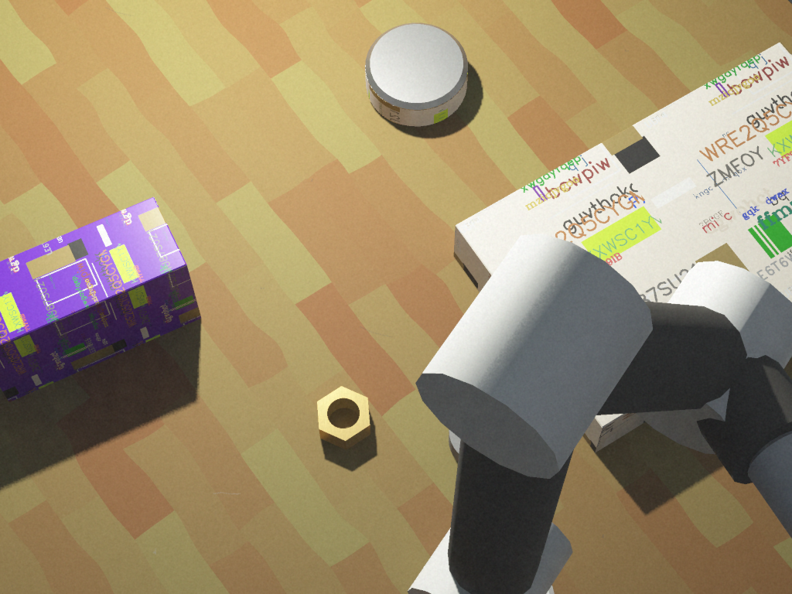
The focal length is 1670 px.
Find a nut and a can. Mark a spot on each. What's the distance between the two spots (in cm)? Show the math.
Nut: at (339, 402), depth ≈ 127.4 cm
Can: at (416, 74), depth ≈ 137.2 cm
Difference across the image ≈ 27.0 cm
Depth difference = 137.2 − 127.4 = 9.8 cm
Distance = √(difference across the image² + depth difference²) = √(27.0² + 9.8²) = 28.7 cm
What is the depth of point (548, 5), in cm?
144.2
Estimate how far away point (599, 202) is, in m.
1.298
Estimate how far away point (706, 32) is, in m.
1.429
